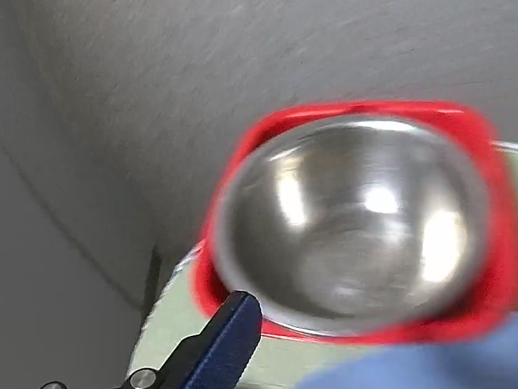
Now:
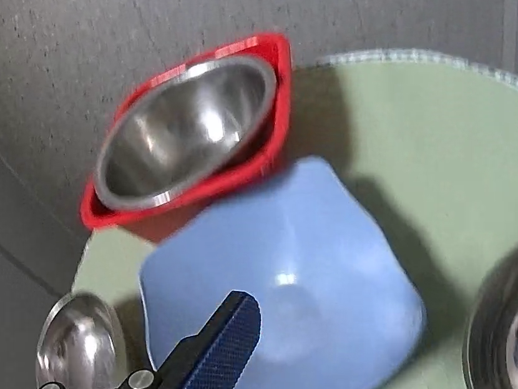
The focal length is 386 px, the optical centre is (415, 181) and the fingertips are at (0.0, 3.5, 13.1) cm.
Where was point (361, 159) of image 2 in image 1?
out of view
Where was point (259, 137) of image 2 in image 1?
[481, 285]
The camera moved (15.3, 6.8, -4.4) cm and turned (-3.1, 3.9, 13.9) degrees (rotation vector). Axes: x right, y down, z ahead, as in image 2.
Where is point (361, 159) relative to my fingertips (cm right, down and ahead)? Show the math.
Match in image 1: out of view, so can't triangulate
Depth ≈ 36.1 cm
Right of the camera = (x − centre x) × depth ÷ focal length = (361 − 415) × 36.1 ÷ 386 = -5.1 cm
Down from the camera = (y − centre y) × depth ÷ focal length = (159 − 181) × 36.1 ÷ 386 = -2.1 cm
Offset = (right, down, depth) − fingertips = (-5.1, -2.1, 36.1) − (0.0, 3.5, 13.1) = (-5.1, -5.6, 23.0) cm
Between the fingers? no
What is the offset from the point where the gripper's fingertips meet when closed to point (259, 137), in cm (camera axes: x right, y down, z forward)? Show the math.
Match in image 1: (481, 285)
Lens distortion: small
Without the rotation = (481, 285) rotated by (3.1, -3.9, -13.9) degrees = (474, 247)
Parallax in x = 474 − 259 = 215 px
Pixels from centre = 474 − 415 = 59 px
Depth = (focal length × move right − pixels from centre × move ahead) ÷ parallax = (386 × 15.3 − 59 × (-4.4)) ÷ 215 = (5905.8 − (-259.6)) ÷ 215 = 6165.4 ÷ 215 = 28.7 cm
Right of the camera ≈ -12.4 cm
Down from the camera ≈ -3.5 cm
Offset = (right, down, depth) − fingertips = (-12.4, -3.5, 28.7) − (0.0, 3.5, 13.1) = (-12.4, -7.0, 15.6) cm
Between the fingers? no
